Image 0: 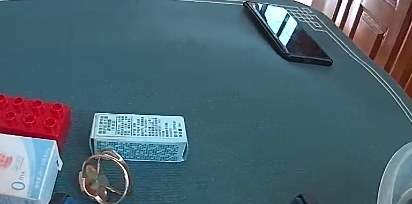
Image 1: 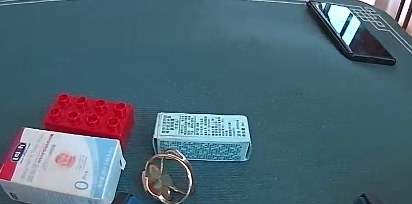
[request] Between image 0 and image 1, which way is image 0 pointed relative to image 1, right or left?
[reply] Right.
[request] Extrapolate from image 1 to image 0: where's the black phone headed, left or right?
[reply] Left.
